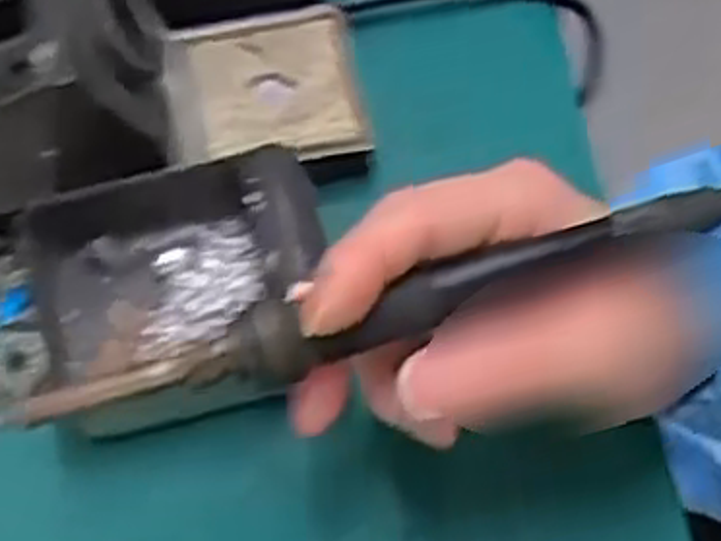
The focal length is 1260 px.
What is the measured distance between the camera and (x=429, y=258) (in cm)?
32.1

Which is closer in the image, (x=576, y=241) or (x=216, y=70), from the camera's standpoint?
(x=576, y=241)

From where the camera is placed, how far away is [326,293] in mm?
301

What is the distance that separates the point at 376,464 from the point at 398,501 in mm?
13

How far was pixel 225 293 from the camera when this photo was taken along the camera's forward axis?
0.407m

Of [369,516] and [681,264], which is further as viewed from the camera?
[369,516]

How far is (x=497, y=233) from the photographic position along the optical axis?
32.5 cm

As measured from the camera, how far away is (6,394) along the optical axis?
0.393m

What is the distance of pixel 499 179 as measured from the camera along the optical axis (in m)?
0.327

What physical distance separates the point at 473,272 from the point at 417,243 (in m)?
0.019

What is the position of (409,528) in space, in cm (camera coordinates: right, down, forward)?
(1.5, 7.7, 37.6)

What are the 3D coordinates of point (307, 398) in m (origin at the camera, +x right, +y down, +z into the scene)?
(-0.014, 0.033, 0.324)

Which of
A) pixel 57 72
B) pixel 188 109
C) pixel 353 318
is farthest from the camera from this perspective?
pixel 188 109

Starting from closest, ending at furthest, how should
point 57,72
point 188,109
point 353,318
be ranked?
point 353,318 → point 57,72 → point 188,109

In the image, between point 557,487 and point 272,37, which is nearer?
point 557,487

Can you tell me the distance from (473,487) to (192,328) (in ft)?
0.336

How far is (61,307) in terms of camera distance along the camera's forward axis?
0.421 meters

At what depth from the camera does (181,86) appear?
17.50 inches

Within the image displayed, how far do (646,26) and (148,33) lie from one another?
123.6 cm

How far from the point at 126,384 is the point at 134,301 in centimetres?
11.1

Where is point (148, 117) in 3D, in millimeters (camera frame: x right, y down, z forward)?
(-68, -49, 411)

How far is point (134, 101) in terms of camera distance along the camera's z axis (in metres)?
0.404
